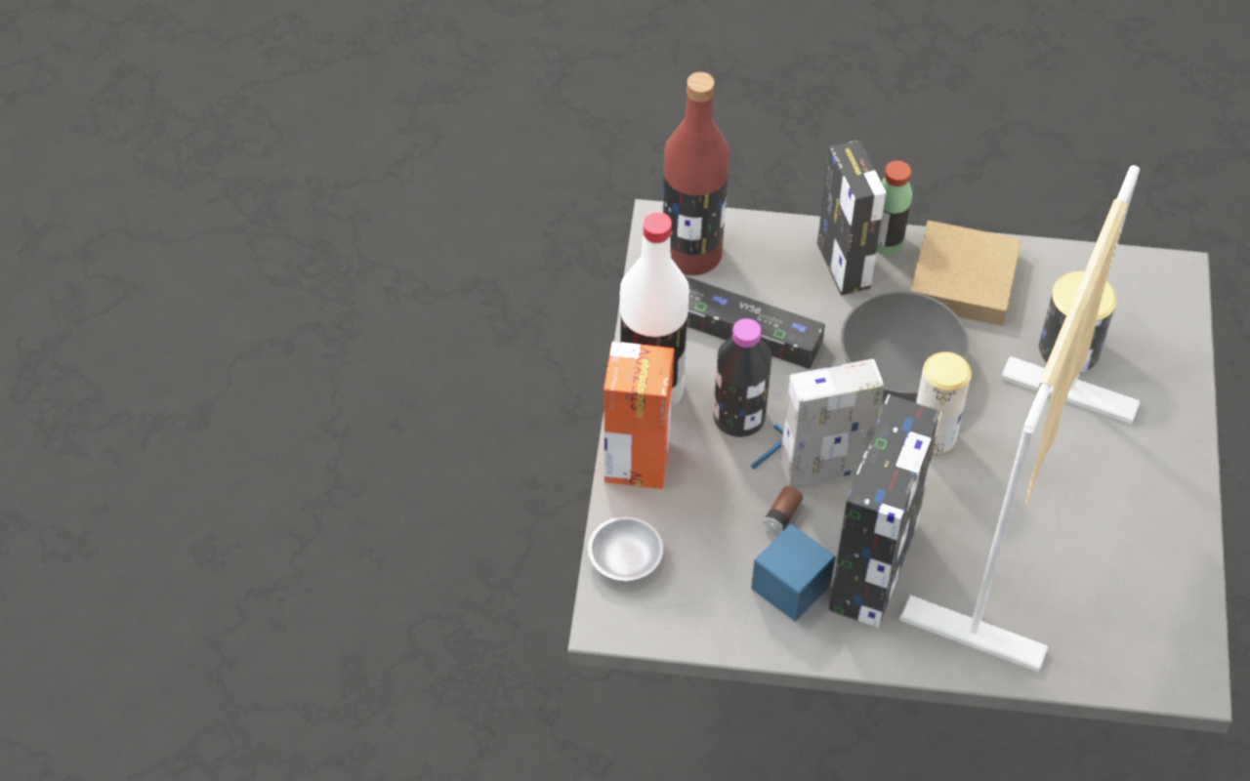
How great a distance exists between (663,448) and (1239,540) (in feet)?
4.019

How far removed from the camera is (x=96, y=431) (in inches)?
134.66

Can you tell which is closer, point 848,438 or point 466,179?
point 848,438

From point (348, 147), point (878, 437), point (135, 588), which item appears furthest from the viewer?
point (348, 147)

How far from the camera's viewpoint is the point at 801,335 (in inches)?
103.83

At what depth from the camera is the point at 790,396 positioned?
2457 millimetres

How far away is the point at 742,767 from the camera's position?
309.6cm

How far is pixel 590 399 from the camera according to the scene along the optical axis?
3.465m

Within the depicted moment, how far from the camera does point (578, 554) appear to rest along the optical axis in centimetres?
329.8

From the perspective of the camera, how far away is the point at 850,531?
2319 mm

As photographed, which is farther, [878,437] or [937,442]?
[937,442]

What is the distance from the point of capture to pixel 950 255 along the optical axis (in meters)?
2.719

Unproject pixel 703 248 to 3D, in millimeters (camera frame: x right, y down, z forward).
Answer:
(95, -172, 2696)

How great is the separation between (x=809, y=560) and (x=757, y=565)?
57 mm

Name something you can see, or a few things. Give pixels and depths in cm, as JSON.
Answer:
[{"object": "battery", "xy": [783, 510], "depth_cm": 250.5}, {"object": "bowl", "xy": [901, 337], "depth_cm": 267.7}]

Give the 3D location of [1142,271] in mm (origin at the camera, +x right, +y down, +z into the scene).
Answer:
(639, -147, 2746)

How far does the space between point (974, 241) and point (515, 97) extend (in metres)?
1.313

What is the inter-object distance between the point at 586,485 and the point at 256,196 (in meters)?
0.799
